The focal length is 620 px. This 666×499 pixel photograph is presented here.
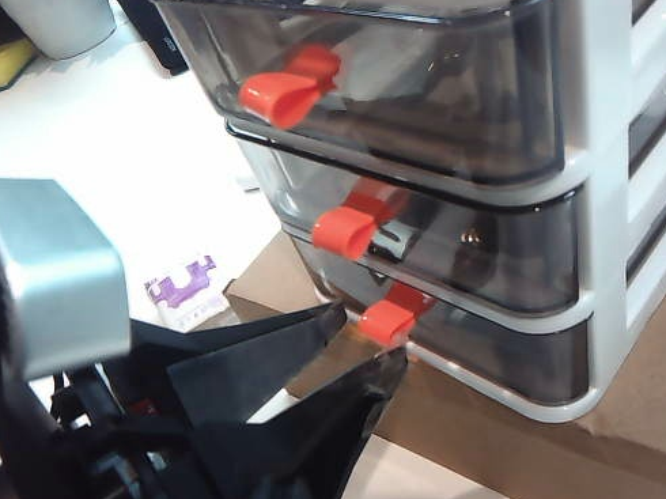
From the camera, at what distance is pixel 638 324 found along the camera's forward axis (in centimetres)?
21.8

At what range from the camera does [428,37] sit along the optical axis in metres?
0.133

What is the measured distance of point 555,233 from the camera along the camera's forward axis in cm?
15.6

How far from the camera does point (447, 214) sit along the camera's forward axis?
17.2cm

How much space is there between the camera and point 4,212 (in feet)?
0.426

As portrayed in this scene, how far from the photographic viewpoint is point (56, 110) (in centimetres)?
80.2

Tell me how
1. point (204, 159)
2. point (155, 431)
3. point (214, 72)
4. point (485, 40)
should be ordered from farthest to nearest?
point (204, 159) > point (214, 72) > point (155, 431) > point (485, 40)

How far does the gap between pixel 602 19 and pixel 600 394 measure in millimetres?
131

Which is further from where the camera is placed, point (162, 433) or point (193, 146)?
point (193, 146)

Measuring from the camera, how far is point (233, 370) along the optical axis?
0.220 metres

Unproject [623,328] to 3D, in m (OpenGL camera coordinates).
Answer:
(0.096, -0.026, -0.204)

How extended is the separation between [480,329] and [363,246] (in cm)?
5.1

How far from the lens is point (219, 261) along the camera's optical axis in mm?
478

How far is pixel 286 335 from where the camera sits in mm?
228

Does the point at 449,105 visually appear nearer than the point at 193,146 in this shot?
Yes

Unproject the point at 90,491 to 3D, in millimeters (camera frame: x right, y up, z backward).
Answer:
(-62, -62, -159)

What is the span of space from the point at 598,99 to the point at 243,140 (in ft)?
0.391

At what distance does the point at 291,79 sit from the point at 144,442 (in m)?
0.107

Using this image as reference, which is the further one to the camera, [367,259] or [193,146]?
[193,146]

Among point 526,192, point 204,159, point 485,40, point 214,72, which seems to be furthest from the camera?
point 204,159

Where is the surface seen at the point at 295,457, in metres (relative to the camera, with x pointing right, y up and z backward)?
(-0.011, -0.061, -0.179)

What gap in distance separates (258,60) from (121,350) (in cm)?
9.0

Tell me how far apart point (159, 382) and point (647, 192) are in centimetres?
16.6
